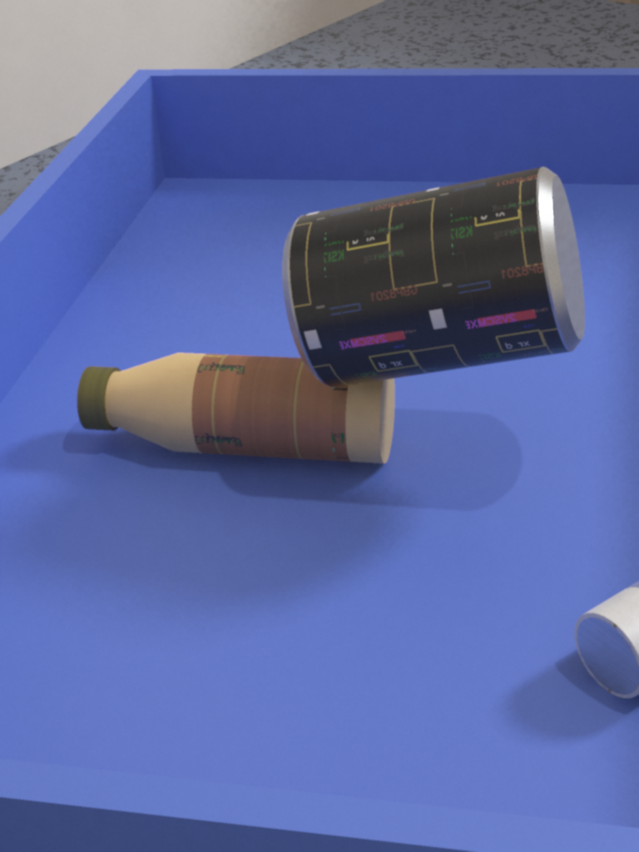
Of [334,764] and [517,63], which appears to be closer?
[334,764]

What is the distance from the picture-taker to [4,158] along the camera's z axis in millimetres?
929

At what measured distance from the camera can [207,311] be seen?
71.7cm

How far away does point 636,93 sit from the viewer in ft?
2.60

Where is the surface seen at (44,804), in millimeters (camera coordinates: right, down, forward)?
(-73, 100, 340)

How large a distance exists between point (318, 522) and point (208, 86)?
0.40 metres

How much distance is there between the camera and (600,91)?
796 millimetres

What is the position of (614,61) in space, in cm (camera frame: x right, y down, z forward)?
(23.9, -29.6, 104.0)

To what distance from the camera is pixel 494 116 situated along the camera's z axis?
81.7 cm

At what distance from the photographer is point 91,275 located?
30.01 inches

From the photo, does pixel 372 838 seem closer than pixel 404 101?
Yes

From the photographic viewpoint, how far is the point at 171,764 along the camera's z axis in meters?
0.44

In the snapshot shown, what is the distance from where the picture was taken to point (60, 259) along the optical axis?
2.344ft

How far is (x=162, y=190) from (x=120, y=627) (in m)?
0.44

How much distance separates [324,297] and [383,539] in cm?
10.6

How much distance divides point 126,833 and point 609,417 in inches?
13.48

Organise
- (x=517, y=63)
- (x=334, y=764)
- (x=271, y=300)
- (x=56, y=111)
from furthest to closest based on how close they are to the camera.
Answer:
(x=517, y=63) > (x=56, y=111) > (x=271, y=300) > (x=334, y=764)

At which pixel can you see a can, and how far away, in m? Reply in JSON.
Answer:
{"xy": [435, 280], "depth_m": 0.490}
